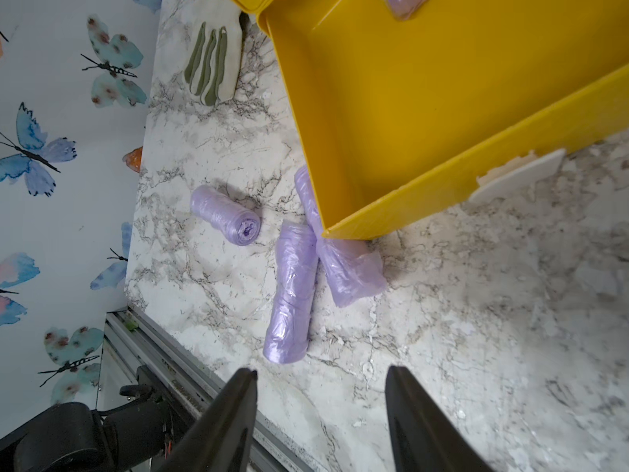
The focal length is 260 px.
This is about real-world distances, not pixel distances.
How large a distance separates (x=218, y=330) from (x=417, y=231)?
253 millimetres

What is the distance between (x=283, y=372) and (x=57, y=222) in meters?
0.52

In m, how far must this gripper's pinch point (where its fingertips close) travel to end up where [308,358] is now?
0.15

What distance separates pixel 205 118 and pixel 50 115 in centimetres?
32.4

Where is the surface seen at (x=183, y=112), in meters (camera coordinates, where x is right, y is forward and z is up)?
(-0.203, 0.405, 0.178)

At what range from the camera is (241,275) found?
298 mm

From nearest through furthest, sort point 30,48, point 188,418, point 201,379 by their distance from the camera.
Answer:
point 188,418, point 201,379, point 30,48

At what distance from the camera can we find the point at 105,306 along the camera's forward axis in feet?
1.80

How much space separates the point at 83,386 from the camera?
534mm

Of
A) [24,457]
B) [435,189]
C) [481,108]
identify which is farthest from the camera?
[24,457]

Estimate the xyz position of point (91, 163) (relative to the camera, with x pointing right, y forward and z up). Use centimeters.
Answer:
(-42.9, 50.5, 12.9)

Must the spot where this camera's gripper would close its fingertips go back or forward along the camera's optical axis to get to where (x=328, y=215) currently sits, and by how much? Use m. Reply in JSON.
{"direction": "forward", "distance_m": 0.067}

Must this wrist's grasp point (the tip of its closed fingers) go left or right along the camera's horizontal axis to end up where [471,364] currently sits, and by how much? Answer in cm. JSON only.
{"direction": "right", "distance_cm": 9.4}

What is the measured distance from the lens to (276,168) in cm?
27.4

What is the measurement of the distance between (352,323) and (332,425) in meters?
0.08

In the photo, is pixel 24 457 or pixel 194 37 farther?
pixel 194 37

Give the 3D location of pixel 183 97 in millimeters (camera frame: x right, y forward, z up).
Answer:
(-205, 409, 201)

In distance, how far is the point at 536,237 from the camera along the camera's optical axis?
145 mm

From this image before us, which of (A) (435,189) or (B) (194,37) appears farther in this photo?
(B) (194,37)

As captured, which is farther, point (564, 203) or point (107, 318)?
point (107, 318)

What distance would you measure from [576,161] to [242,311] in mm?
290

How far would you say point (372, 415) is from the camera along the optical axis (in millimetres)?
195

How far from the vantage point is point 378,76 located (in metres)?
0.20

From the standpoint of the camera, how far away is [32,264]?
1.512 ft

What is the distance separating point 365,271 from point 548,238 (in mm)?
99

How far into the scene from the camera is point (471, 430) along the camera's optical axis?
0.515ft

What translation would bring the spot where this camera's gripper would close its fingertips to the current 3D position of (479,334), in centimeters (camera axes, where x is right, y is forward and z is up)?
(9.8, 6.2, -0.5)
